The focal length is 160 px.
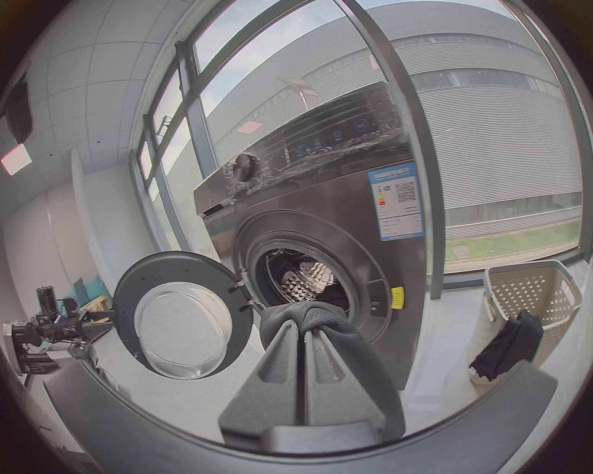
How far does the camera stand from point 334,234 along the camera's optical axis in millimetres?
287

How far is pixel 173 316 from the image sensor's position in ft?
1.193

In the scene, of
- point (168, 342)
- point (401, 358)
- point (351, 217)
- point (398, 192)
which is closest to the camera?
point (398, 192)

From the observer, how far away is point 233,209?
0.391 m

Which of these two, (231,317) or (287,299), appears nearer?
(231,317)

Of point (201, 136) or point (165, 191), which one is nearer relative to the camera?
point (201, 136)

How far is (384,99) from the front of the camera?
16.1 centimetres

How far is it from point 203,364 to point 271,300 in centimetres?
33.6

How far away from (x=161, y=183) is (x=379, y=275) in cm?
310.2

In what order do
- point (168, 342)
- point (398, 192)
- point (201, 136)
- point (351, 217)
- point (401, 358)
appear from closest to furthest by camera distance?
1. point (398, 192)
2. point (351, 217)
3. point (401, 358)
4. point (168, 342)
5. point (201, 136)

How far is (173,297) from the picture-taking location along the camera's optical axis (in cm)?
36.4

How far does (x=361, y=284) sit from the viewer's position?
11.96 inches

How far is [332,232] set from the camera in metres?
0.287

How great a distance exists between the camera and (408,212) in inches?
8.18

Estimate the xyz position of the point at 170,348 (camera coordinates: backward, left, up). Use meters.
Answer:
(-0.356, 0.399, -0.354)

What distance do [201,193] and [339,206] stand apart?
420mm

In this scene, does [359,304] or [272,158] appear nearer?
[272,158]

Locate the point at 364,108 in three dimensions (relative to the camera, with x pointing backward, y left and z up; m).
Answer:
(-0.179, -0.096, 0.182)

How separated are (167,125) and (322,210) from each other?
2.577 meters

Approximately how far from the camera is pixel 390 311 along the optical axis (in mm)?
282

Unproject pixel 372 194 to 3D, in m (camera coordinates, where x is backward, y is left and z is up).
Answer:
(-0.225, -0.114, 0.064)

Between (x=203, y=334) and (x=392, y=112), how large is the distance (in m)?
0.669

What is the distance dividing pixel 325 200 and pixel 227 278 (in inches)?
14.79
